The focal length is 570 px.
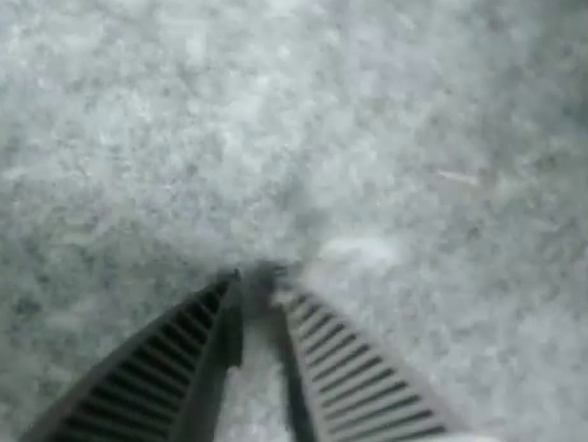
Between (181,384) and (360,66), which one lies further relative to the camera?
(360,66)

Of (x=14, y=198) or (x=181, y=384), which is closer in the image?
(x=181, y=384)

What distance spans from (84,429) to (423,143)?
0.09 meters

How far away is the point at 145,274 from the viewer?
128mm

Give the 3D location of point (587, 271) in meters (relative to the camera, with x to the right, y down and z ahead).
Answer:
(0.065, 0.011, 0.130)

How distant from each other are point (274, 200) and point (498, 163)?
5.1cm

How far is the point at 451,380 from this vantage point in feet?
0.43

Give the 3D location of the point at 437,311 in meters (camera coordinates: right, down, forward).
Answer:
(0.032, 0.020, 0.130)

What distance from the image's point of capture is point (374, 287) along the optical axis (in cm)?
12.9

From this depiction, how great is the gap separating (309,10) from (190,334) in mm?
76

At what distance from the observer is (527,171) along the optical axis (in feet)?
0.43

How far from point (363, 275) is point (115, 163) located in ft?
0.20

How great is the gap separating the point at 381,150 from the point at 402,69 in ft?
0.06

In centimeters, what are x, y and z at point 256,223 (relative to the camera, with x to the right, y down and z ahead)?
(-0.8, 0.1, 12.9)

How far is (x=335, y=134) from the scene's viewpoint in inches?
5.09

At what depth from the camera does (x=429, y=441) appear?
81 mm

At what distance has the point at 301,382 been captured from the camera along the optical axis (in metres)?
0.10

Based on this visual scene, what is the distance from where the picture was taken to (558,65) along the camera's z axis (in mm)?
130

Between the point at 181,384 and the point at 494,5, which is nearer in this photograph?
the point at 181,384

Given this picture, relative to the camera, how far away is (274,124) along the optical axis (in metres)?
0.13

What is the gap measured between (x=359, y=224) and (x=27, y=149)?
77 millimetres
